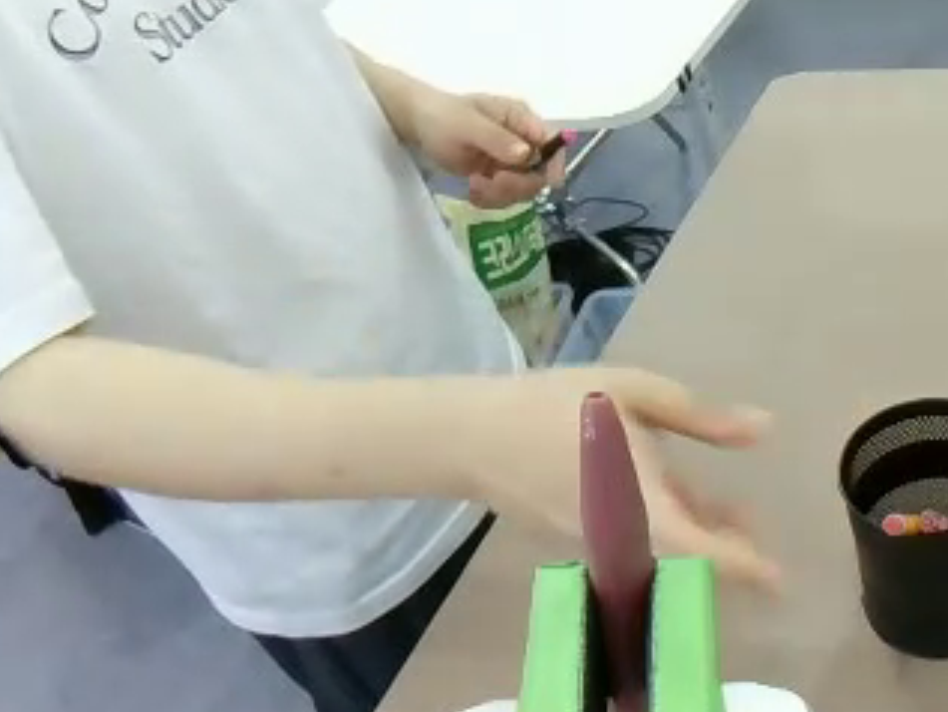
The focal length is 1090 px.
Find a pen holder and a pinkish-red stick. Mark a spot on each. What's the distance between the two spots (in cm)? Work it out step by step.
Pen holder: pixel (928, 468), depth ≈ 52.0 cm
Pinkish-red stick: pixel (608, 486), depth ≈ 14.2 cm
Difference across the image ≈ 15.9 cm
Depth difference = 52.0 − 14.2 = 37.8 cm
Total distance = √(difference across the image² + depth difference²) = √(15.9² + 37.8²) = 41.0 cm
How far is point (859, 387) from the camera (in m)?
0.665
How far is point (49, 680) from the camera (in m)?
2.016
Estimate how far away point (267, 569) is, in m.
0.724
